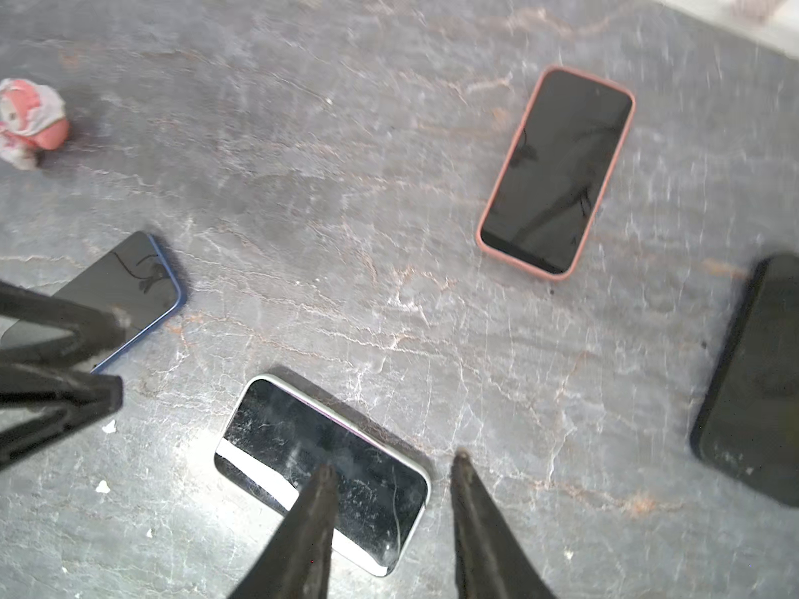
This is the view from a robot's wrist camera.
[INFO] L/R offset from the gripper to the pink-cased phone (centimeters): 12.6 to the right
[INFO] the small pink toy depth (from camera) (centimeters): 26.3
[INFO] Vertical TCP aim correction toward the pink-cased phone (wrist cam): up
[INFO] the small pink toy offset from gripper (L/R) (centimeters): 28.0 to the left
